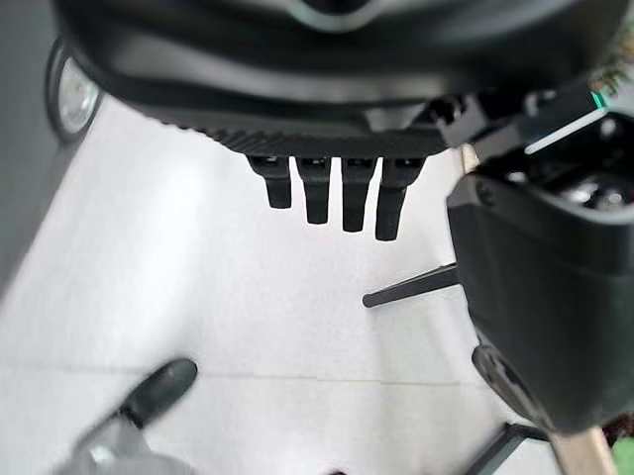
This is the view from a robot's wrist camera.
depth of pixel column 537, row 326
Use centimetres. Don't use digits.
Answer:
six centimetres
distance camera pixel column 410, row 173
Use centimetres. Don't use digits.
Answer:
thirteen centimetres
In terms of distance from the camera, does pixel column 235, row 75 exceed pixel column 47, row 460? Return a boolean.
Answer:
false
does pixel column 227, row 396 sit further than 100 centimetres away from the lens
Return a boolean.
Answer:
false
Is pixel column 427, row 353 nearer to the camera than pixel column 307, row 131, or the other way round?
Answer:
pixel column 307, row 131
What's the length of the vector from pixel column 427, row 353 to pixel column 227, row 396? Use centimetres. Don't use digits.
Answer:
forty-four centimetres
